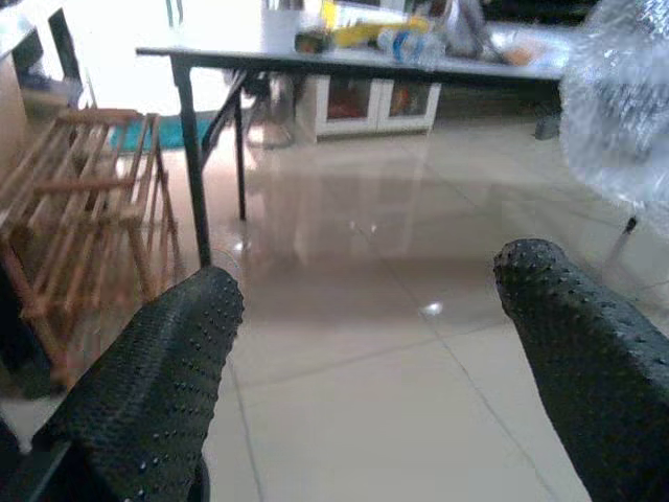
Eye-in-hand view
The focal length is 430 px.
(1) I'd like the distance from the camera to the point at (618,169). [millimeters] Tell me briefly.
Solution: The point at (618,169) lies at roughly 247 mm from the camera.
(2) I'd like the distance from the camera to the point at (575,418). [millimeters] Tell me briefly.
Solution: The point at (575,418) lies at roughly 68 mm from the camera.
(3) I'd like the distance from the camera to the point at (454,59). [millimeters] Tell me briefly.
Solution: The point at (454,59) lies at roughly 721 mm from the camera.
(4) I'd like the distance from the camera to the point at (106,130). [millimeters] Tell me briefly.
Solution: The point at (106,130) lies at roughly 935 mm from the camera.
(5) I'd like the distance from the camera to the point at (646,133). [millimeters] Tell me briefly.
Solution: The point at (646,133) lies at roughly 237 mm from the camera.
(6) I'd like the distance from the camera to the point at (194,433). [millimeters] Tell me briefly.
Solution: The point at (194,433) lies at roughly 69 mm from the camera.
